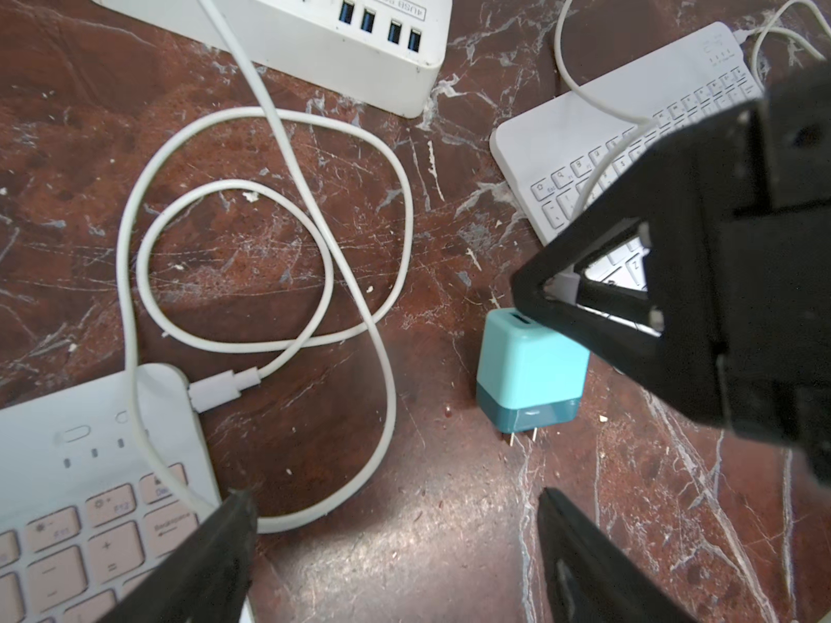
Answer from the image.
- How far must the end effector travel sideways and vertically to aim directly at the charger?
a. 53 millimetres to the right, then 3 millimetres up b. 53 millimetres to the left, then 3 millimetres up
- a
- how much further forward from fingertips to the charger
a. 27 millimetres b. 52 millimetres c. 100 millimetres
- b
